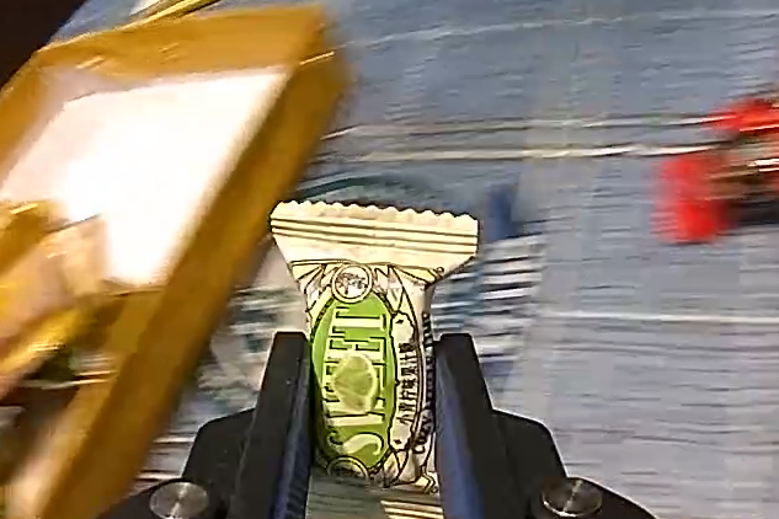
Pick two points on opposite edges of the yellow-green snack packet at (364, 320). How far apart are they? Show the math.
Physical span ≈ 4.3 cm
Edge pixels: (348, 477), (376, 207)
Apparent span = √((376 − 348)² + (477 − 207)²) = 271 px
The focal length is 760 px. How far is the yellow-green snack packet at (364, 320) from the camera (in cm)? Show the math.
Distance = focal length × physical span / apparent span = 760 × 4.3 / 271 = 12.1 cm
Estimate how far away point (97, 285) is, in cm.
31.6
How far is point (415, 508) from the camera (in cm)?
10.9
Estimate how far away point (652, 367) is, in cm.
21.1
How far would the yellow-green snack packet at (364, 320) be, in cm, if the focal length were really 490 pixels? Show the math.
Distance = focal length × physical span / apparent span = 490 × 4.3 / 271 = 7.8 cm
